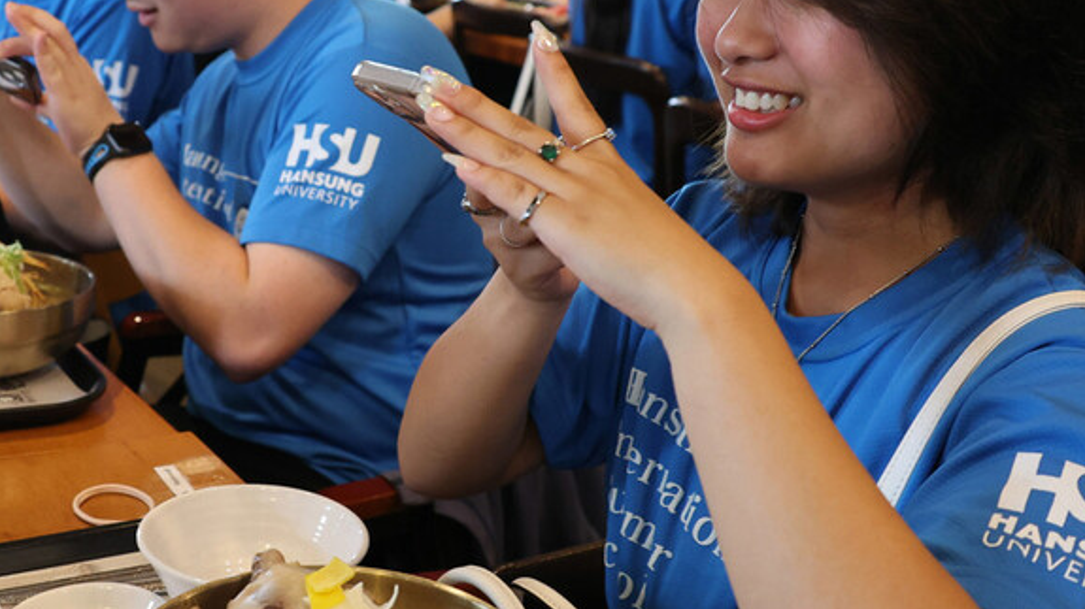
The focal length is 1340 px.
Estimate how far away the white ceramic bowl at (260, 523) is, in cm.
118.6
